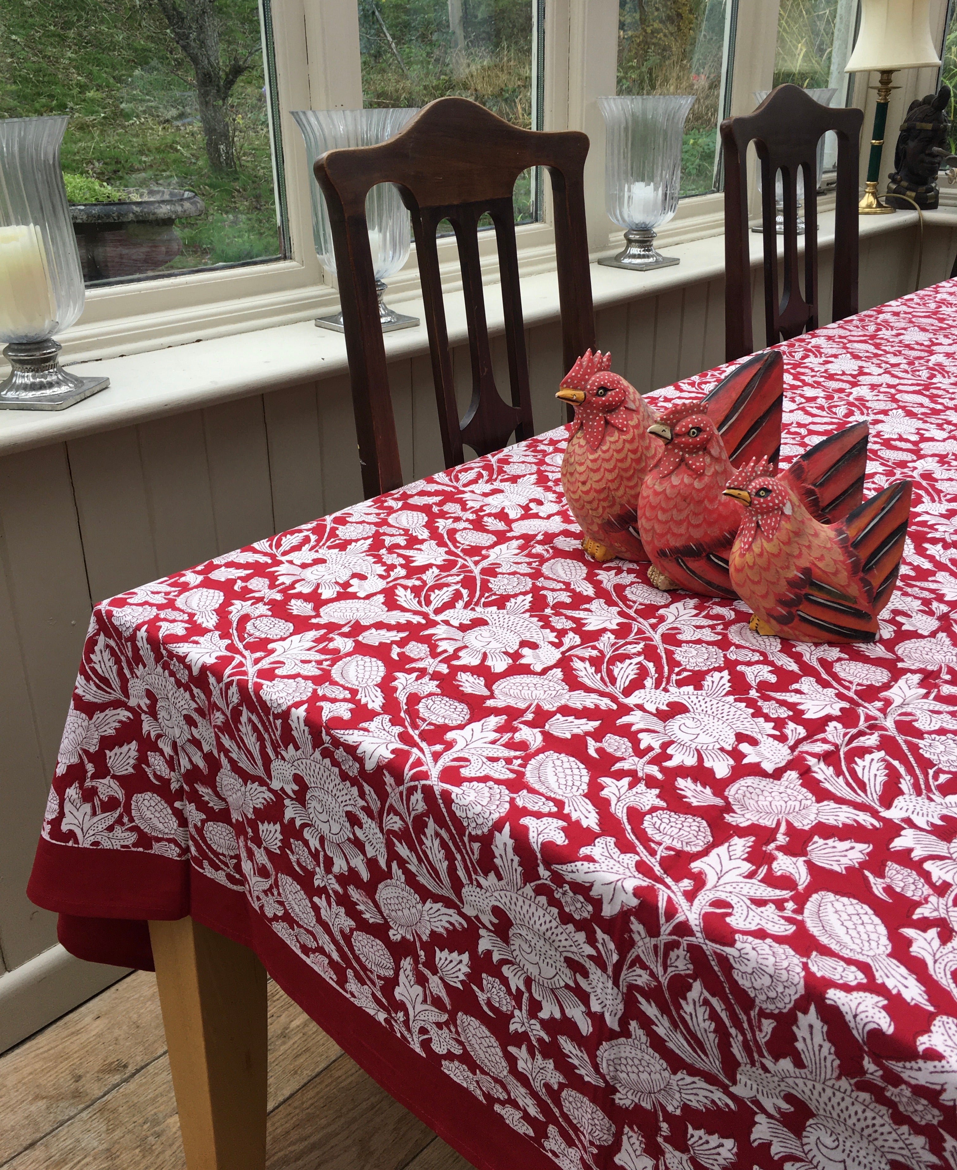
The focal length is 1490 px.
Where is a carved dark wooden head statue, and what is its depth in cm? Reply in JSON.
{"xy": [921, 151], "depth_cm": 347.2}
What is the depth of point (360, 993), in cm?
130.6
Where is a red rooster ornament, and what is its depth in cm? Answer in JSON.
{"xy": [715, 515], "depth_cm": 137.0}
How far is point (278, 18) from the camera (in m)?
2.094
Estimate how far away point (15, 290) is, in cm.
175.7
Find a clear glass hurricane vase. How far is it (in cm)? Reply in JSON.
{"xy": [377, 200], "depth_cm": 205.9}
